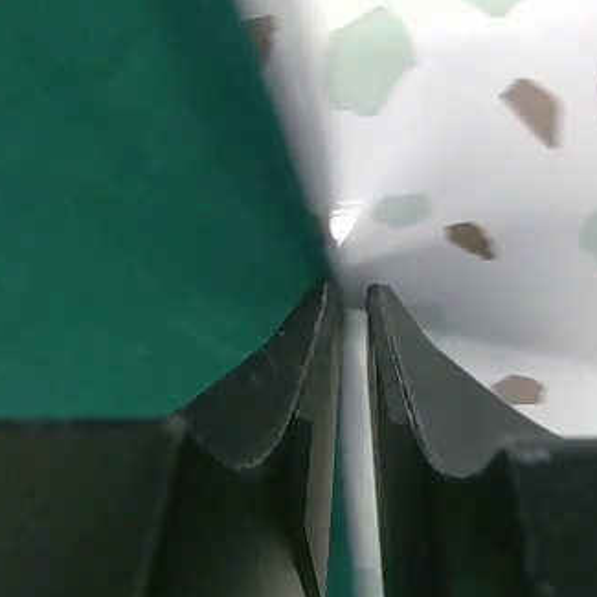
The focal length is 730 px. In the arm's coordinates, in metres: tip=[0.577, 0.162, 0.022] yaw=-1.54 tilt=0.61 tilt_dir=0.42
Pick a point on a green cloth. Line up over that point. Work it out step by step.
Green cloth: at (32, 208)
Going straight down, the gripper lands at: (354, 297)
Error right in the image ≈ -0.076 m
Error up in the image ≈ 0.014 m
Image right, in the arm's axes = (cos(yaw), sin(yaw)) = (cos(-1.54), sin(-1.54)) = (0.031, -1.000)
Image up, in the arm's axes = (-sin(yaw), cos(yaw)) = (1.000, 0.031)
Move = error right * image right + error up * image up = -0.076 * (0.031, -1.000) + 0.014 * (1.000, 0.031) = (0.012, 0.076) m
Goal = tip + move = (0.577, 0.162) + (0.012, 0.076) = (0.589, 0.238) m
Distance to move = sqrt(0.012^2 + 0.076^2) = 0.077 m
Already lined up (within 0.02 m)? 0.077 >= 0.02, so no
